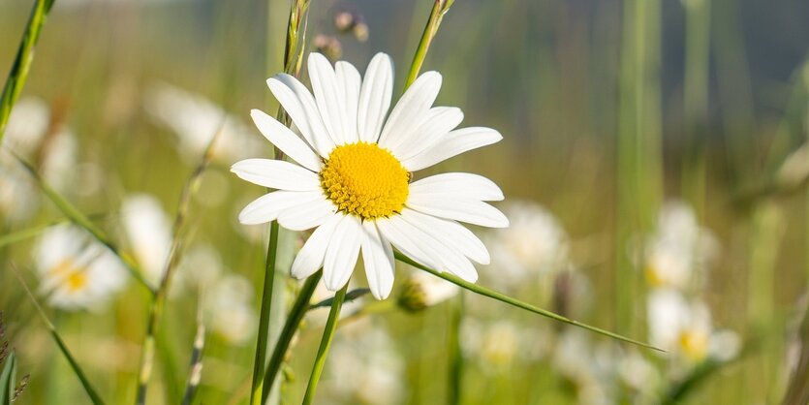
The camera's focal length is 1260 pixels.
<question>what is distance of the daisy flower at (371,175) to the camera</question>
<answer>Roughly 0.20 m from the viewpoint.</answer>
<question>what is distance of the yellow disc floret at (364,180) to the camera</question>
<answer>Roughly 0.20 m from the viewpoint.</answer>
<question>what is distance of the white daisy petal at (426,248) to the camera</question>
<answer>Roughly 0.19 m from the viewpoint.</answer>
